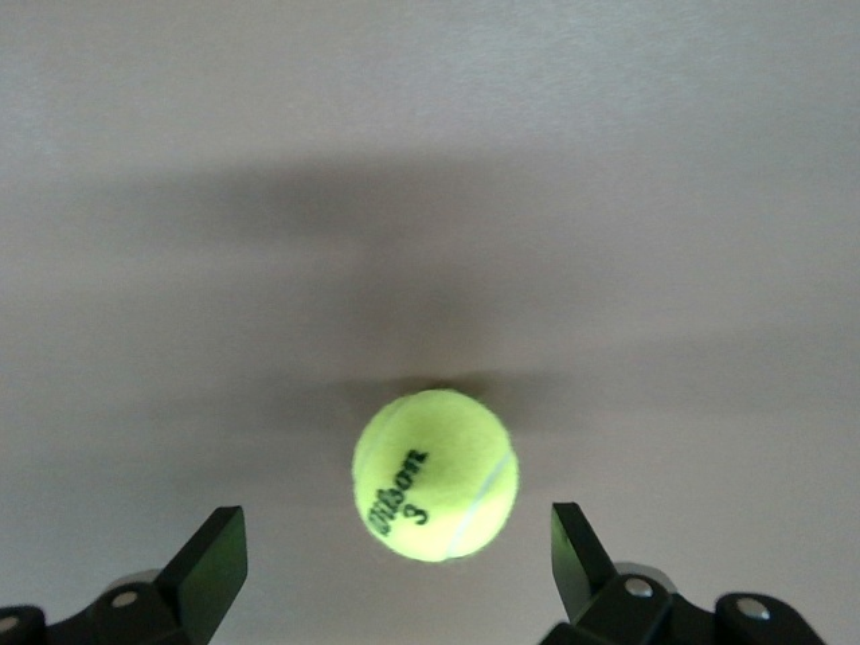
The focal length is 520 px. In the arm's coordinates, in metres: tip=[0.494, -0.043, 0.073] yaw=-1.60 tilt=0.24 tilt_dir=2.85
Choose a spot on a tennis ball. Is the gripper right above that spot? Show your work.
Tennis ball: at (434, 462)
Going straight down, the gripper lands at: (407, 464)
Gap right in the image ~ 0.010 m
Gap up in the image ~ 0.000 m
Image right, in the arm's axes = (cos(yaw), sin(yaw)) = (cos(-1.60), sin(-1.60)) = (-0.029, -1.000)
Image up, in the arm's axes = (-sin(yaw), cos(yaw)) = (1.000, -0.029)
Move = gap right * image right + gap up * image up = 0.010 * (-0.029, -1.000) + 0.000 * (1.000, -0.029) = (0.000, -0.010) m
Goal = tip + move = (0.494, -0.043) + (0.000, -0.010) = (0.494, -0.053) m
Distance to move = sqrt(0.000**2 + (-0.010)**2) = 0.010 m
Lined up (within 0.02 m)? 0.010 < 0.02, so yes
